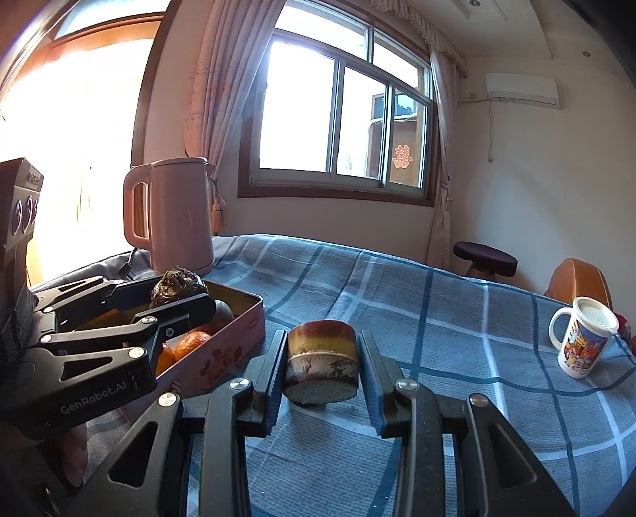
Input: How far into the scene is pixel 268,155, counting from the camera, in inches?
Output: Roughly 48.7 inches from the viewpoint.
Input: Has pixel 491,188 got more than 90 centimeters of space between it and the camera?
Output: yep
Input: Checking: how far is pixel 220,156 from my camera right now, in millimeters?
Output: I'd say 918 millimeters.
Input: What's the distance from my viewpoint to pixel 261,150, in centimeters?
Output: Depth: 120.1 centimeters.
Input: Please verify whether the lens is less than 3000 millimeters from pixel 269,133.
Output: yep
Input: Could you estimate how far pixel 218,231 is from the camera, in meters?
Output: The depth is 1.018 meters.
